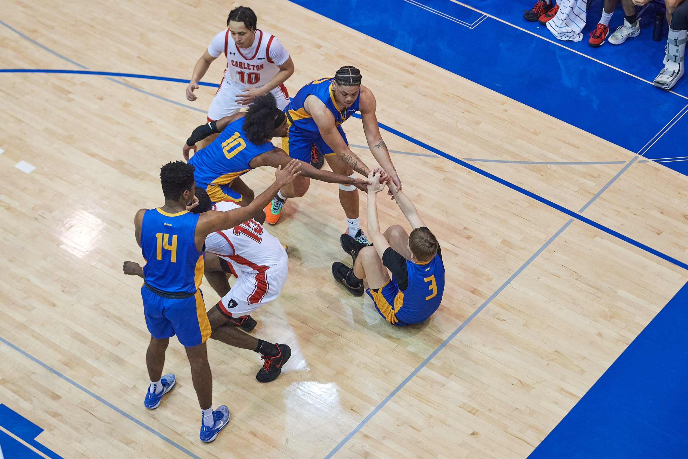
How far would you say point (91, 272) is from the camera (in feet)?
36.3

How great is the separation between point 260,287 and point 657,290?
385 cm

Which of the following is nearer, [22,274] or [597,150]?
[22,274]

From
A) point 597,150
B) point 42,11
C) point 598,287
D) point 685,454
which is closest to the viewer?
point 685,454

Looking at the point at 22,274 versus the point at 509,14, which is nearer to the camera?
the point at 22,274

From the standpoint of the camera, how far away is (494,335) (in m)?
10.6

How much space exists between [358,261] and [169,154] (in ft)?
11.5

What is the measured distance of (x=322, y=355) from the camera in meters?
10.2

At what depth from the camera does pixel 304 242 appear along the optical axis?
11.9m

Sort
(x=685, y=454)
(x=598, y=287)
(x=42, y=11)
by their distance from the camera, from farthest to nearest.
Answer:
(x=42, y=11), (x=598, y=287), (x=685, y=454)

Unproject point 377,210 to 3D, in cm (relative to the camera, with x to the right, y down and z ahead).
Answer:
(31, -17, 1241)

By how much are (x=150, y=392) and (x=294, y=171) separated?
1.91 meters

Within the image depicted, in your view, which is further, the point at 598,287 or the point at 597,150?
the point at 597,150

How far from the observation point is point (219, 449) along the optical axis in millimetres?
9039

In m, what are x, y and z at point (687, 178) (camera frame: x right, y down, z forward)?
(3.48, -0.51, 13.49)

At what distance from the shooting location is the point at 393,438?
30.3ft

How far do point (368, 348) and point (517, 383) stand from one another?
1.18 meters

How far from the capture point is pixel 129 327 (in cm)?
1035

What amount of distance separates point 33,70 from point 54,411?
259 inches

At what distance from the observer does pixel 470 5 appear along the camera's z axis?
18.3 meters

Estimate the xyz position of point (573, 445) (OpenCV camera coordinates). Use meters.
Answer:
(1.61, 1.52, 9.34)

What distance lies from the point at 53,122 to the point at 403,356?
17.4ft

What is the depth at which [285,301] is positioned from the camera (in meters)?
10.9
